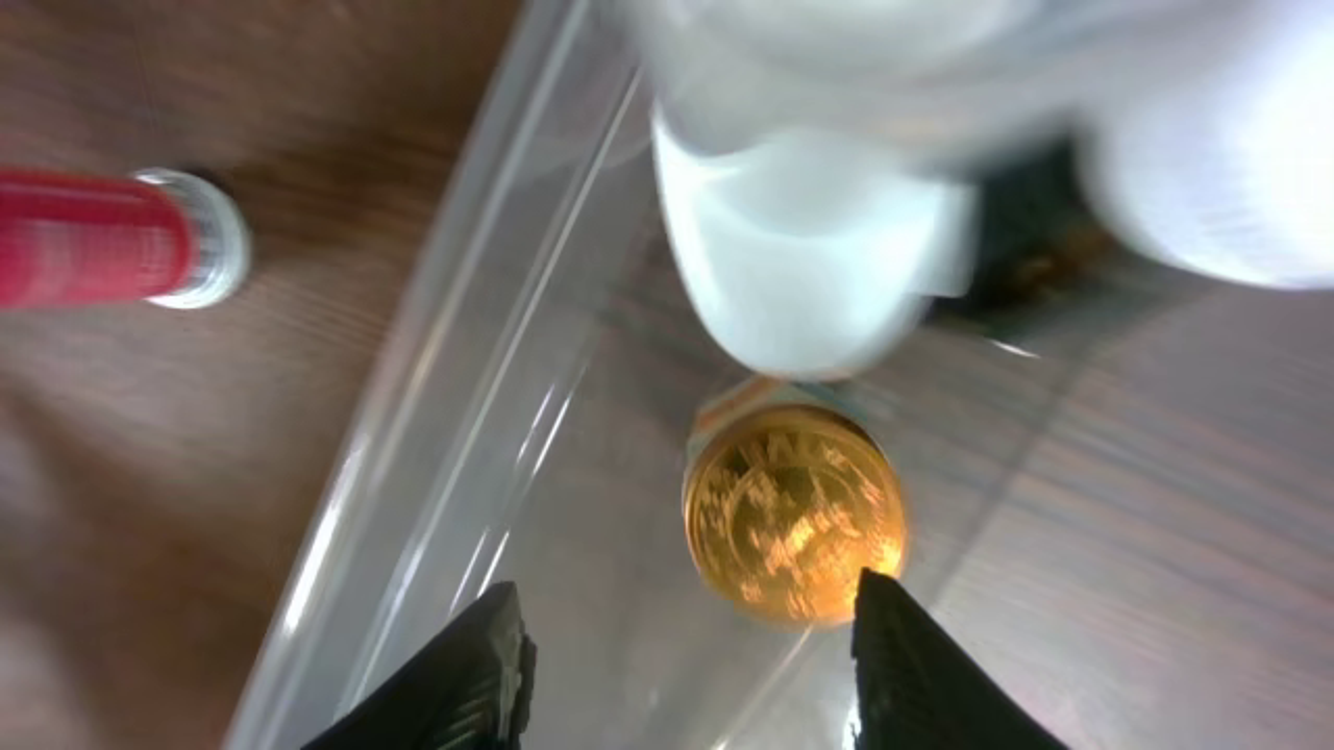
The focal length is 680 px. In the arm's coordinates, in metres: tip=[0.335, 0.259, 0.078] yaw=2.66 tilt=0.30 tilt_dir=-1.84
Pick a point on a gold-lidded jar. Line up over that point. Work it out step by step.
Gold-lidded jar: at (795, 501)
Where the gripper would land: (671, 539)
Gap right in the picture: about 0.021 m
Gap up in the picture: about 0.009 m
Picture right, in the arm's axes = (cos(yaw), sin(yaw)) = (cos(2.66), sin(2.66)) = (-0.886, 0.463)
Picture up, in the arm's axes = (-sin(yaw), cos(yaw)) = (-0.463, -0.886)
Move = gap right * picture right + gap up * picture up = 0.021 * (-0.886, 0.463) + 0.009 * (-0.463, -0.886) = (-0.023, 0.002) m
New position = tip + move = (0.335, 0.259) + (-0.023, 0.002) = (0.312, 0.261) m
Length of the move = sqrt((-0.023)^2 + 0.002^2) = 0.023 m
Lined up already (within 0.02 m)? 0.023 >= 0.02, so no
